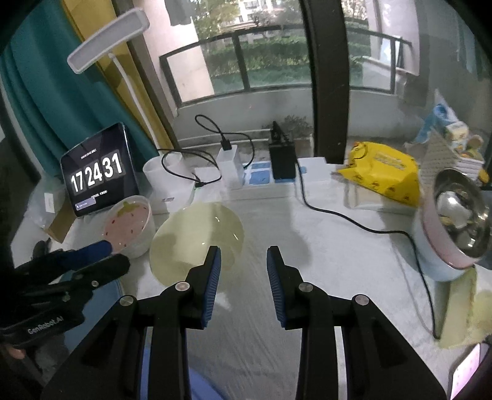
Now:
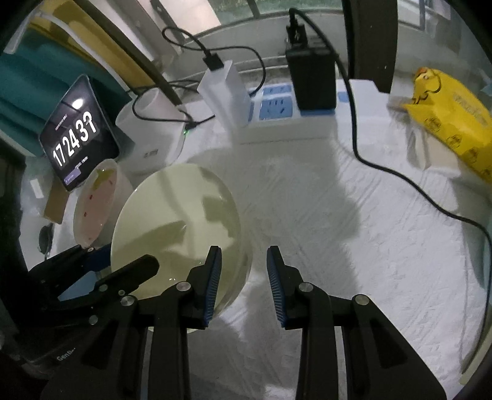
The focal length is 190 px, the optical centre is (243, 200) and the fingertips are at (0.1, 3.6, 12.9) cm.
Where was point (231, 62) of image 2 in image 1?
[235, 146]
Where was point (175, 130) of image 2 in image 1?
[188, 186]
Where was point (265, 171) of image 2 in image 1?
[251, 216]
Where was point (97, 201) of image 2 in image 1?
[118, 226]
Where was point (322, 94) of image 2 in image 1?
[288, 169]
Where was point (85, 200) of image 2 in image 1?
[108, 223]
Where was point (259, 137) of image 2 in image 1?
[248, 195]
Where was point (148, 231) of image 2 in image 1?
[168, 254]
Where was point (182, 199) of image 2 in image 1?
[200, 227]
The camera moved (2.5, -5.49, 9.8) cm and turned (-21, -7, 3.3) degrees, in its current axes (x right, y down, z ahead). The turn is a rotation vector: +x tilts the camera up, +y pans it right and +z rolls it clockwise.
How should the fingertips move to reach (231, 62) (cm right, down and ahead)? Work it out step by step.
Match in image 1: (235, 146)
Lens distortion: too large to triangulate
Depth by eye ≈ 14.1 cm
Right of the camera ≈ -1.1 cm
Down from the camera ≈ -12.8 cm
Offset = (right, down, depth) − fingertips = (-1.1, -12.8, 14.1) − (0.1, 3.6, 12.9) = (-1.2, -16.4, 1.2) cm
Between the fingers? no
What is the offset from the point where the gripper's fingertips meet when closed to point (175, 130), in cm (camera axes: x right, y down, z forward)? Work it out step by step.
Match in image 1: (188, 186)
Lens distortion: too large to triangulate
Depth by eye ≈ 23.7 cm
Right of the camera ≈ -9.3 cm
Down from the camera ≈ -9.7 cm
Offset = (right, down, depth) − fingertips = (-9.3, -9.7, 23.7) − (0.1, 3.6, 12.9) = (-9.4, -13.3, 10.8) cm
Between the fingers? no
